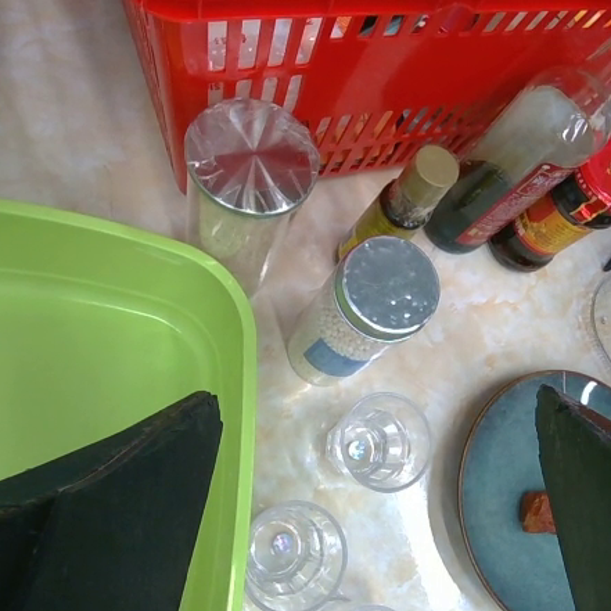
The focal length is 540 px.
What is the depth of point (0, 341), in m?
0.35
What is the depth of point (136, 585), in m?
0.10
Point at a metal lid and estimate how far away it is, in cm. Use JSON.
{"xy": [251, 155], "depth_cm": 27.7}
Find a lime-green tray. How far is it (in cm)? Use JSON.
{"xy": [69, 324], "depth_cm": 36.5}
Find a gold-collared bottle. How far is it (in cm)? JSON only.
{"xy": [406, 204], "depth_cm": 33.7}
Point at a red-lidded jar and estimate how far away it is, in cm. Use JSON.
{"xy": [608, 187], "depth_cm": 38.4}
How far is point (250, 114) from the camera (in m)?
0.28
